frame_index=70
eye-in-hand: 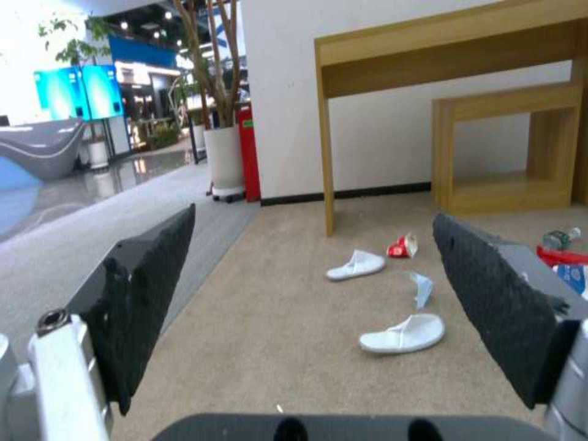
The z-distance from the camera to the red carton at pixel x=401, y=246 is 1.27 m.
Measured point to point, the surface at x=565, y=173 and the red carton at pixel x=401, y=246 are 0.97 m apart.
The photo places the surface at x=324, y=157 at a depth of 1.49 m.
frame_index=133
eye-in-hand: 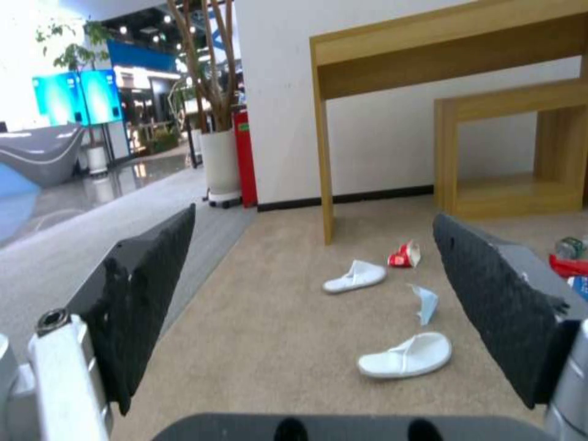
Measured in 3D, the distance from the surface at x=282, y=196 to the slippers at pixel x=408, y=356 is 1.48 m.
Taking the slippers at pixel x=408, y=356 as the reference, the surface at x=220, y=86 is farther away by 1.69 m.
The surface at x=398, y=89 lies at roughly 1.87 m from the camera.
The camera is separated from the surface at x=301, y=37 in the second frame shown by 1.93 m.
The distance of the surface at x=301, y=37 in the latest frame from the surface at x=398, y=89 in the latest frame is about 0.67 m.
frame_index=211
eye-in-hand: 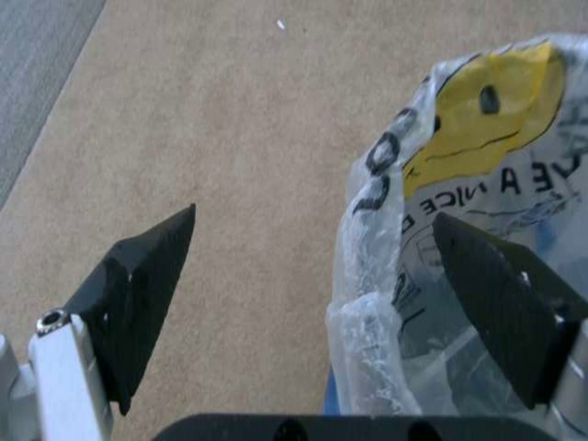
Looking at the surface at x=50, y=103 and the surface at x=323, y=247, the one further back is the surface at x=50, y=103.
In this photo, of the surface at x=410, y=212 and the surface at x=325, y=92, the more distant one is the surface at x=325, y=92.
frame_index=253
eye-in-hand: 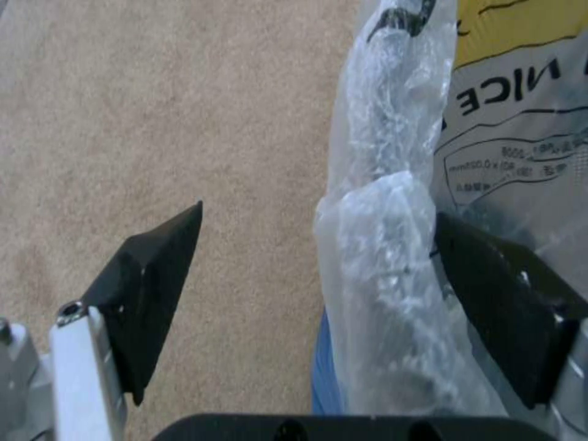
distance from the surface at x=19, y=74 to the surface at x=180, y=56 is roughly 0.28 m
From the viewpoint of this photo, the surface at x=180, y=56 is 0.44 m away.
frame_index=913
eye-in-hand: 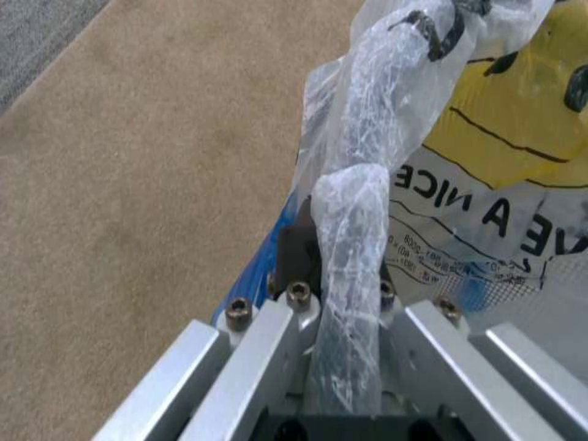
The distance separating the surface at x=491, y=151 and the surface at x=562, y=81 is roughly 0.04 m.
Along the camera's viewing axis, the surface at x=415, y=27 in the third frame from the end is 0.54 m out.
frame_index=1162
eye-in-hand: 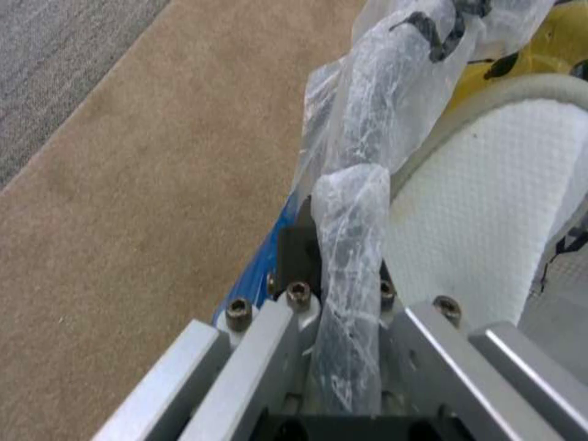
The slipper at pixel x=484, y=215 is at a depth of 0.14 m.
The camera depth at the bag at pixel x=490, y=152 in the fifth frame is 0.16 m.
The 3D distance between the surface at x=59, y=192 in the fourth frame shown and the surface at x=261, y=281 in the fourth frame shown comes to 0.30 m.
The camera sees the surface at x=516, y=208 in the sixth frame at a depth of 0.14 m.
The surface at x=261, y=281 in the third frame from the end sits 0.34 m from the camera.
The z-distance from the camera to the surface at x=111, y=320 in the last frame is 0.35 m.
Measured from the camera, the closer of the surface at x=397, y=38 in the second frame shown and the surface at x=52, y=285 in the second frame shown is the surface at x=397, y=38 in the second frame shown.
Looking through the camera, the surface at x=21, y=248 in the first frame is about 2.24 m away.
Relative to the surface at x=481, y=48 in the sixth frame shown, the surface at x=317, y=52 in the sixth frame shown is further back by 0.46 m.
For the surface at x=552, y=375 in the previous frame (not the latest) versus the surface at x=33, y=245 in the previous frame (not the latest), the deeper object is the surface at x=33, y=245 in the previous frame (not the latest).
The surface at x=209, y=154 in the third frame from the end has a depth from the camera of 0.39 m.
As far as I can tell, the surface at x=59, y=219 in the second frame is 3.08 m from the camera.
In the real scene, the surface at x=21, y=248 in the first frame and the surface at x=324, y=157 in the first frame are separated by 2.39 m, point to point.
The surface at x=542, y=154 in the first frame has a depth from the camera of 1.68 m.
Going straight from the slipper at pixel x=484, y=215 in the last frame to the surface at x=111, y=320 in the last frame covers 0.38 m.
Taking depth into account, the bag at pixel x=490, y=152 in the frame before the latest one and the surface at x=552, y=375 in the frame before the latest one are 0.12 m apart.
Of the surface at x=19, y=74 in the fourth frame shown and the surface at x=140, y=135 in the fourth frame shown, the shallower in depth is the surface at x=140, y=135 in the fourth frame shown.
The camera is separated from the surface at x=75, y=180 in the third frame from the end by 0.40 m.
